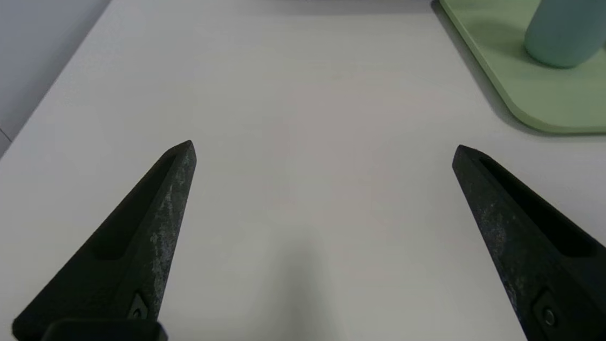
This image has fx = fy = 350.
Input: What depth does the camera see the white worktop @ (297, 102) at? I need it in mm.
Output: 316
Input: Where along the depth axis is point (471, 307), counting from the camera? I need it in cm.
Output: 20.0
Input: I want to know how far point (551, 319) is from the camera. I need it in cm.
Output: 7.7
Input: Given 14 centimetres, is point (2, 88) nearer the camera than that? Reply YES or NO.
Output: NO
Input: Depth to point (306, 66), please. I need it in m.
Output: 0.355
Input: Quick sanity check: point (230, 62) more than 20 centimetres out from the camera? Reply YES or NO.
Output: YES
